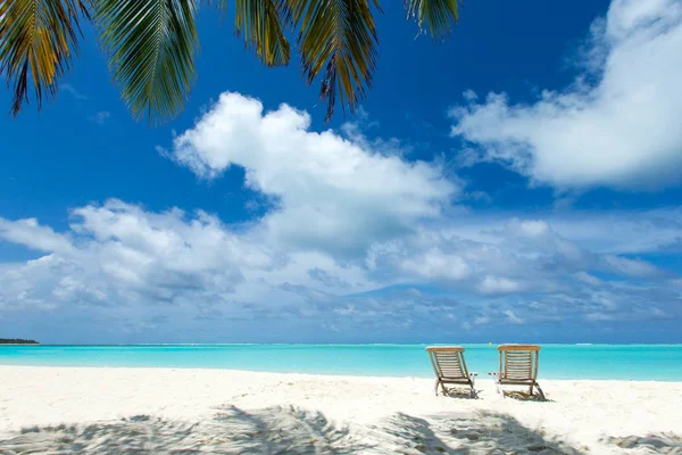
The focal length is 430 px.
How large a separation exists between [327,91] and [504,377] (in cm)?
532

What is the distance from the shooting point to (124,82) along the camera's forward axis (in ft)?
11.6

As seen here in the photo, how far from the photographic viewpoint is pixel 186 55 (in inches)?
148

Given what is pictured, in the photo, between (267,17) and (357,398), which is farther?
(357,398)

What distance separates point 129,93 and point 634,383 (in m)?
10.3

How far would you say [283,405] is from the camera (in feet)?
17.8

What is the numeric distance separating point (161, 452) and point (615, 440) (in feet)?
13.1

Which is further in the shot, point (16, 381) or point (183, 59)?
point (16, 381)

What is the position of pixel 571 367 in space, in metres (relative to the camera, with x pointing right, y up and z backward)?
(8.67, -5.29, -16.33)

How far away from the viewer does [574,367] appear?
1639 centimetres

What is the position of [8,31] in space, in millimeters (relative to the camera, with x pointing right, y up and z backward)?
(-2341, 1381, -3053)

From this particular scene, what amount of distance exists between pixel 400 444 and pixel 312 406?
188 cm

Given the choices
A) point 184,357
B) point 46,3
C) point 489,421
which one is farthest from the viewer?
point 184,357

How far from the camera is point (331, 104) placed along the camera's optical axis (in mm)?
3922

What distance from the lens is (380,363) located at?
19.5 m

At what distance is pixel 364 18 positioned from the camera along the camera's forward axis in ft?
12.6

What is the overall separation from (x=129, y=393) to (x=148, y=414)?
3.15m

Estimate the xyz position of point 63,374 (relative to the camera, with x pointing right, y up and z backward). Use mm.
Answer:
(-6996, -3705, -10914)

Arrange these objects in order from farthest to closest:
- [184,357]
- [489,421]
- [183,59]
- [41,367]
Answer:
[184,357], [41,367], [489,421], [183,59]

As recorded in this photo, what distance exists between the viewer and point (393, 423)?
14.4 feet

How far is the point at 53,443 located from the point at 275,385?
4.80 meters

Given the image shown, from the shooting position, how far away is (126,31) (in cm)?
341

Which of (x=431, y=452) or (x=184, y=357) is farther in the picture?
(x=184, y=357)
